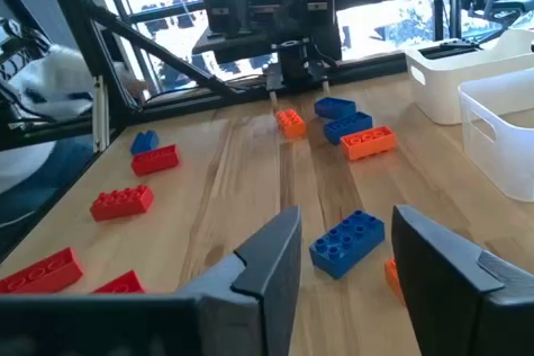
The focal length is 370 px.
Operator: Sliding the blue block at (x=352, y=239) straight sideways out of the frame, which way is the shorter trip, right or left?
Robot: Right
Operator: Counting pixel rows from the top of the image, which of the orange block at (x=370, y=141) or the blue block at (x=352, y=239) has the lower row index?
Robot: The orange block
Operator: After a quarter turn counterclockwise, is the blue block at (x=352, y=239) above or below the red block at (x=127, y=202)?
Robot: Above
Operator: Imagine arms parked at each side of the frame. Which arm, right or left, would need to stretch more to reach the red block at (x=127, y=202)?
Robot: Right
